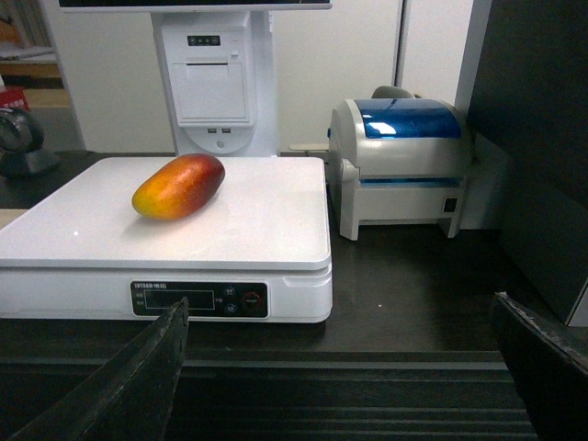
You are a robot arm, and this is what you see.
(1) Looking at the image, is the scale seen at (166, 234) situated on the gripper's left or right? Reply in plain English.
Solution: Confirmed: left.
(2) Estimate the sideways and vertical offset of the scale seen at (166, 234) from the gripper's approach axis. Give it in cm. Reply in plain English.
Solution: The gripper should go 15.3 cm left and 12.7 cm down.
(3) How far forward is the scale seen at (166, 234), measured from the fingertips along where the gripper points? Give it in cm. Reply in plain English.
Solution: 24.9 cm more.
